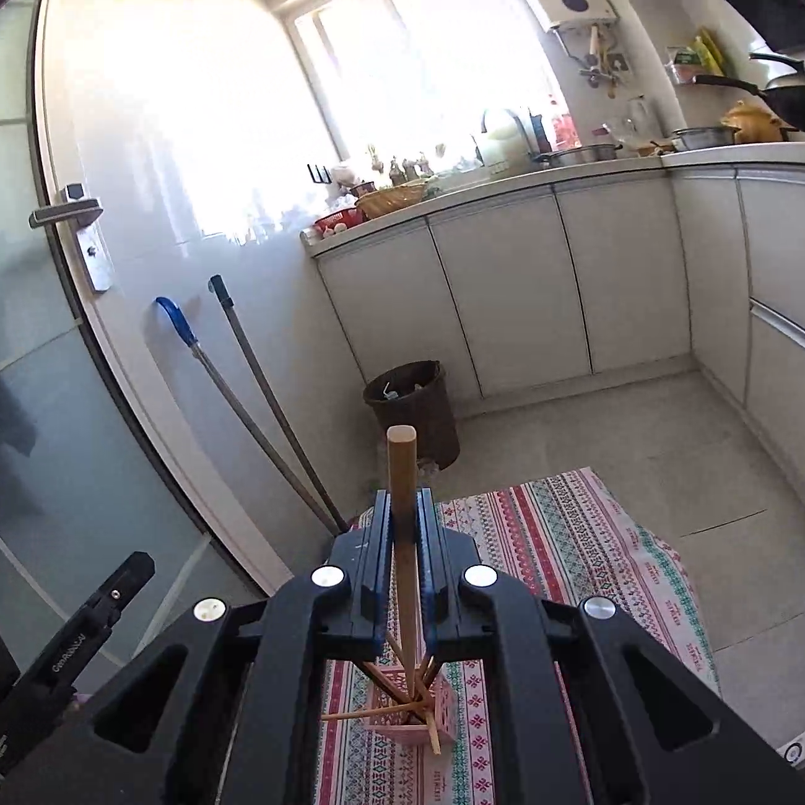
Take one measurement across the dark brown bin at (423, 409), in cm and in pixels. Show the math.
Real size ~ 21.8 cm
Opposite edges: (380, 425), (451, 410)
Size in the image = sqrt((451 - 380)**2 + (425 - 410)**2) = 73 px
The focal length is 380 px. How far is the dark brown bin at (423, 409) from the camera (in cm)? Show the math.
Distance = focal length * real size / size in the image = 380 * 21.8 / 73 = 113.5 cm
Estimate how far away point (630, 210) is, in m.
0.892
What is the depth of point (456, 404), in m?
1.371
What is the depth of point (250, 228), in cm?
89.0
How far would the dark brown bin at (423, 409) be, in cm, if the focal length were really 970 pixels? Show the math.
Distance = focal length * real size / size in the image = 970 * 21.8 / 73 = 289.7 cm
